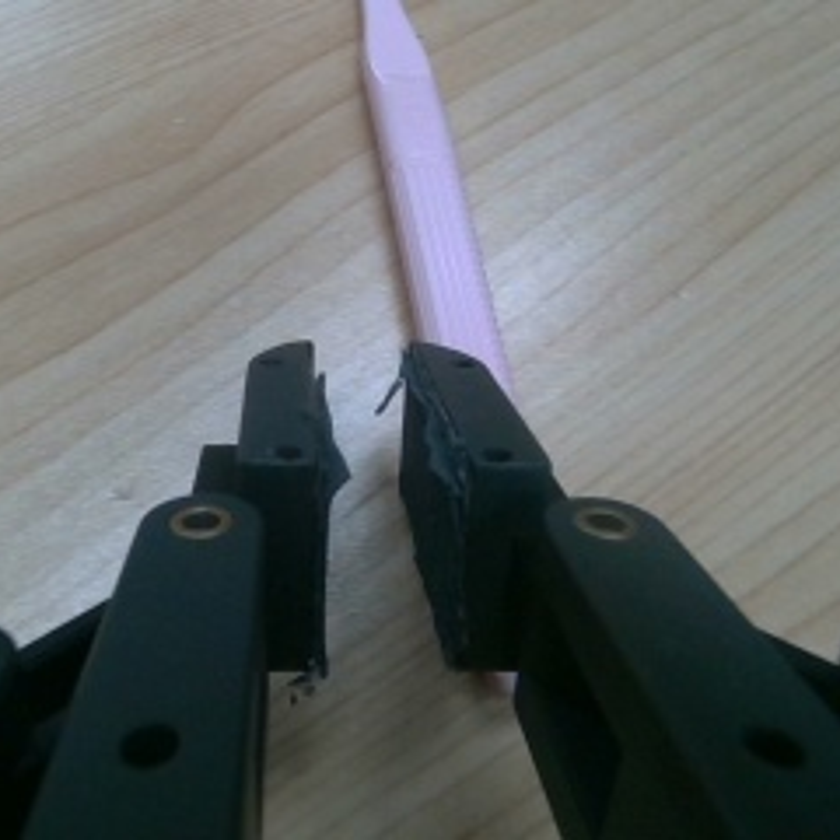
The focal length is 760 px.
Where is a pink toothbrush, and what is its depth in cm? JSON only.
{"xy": [442, 271], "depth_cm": 12.5}
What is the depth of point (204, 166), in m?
0.136
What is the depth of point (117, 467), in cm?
11.5
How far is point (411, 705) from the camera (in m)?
0.105
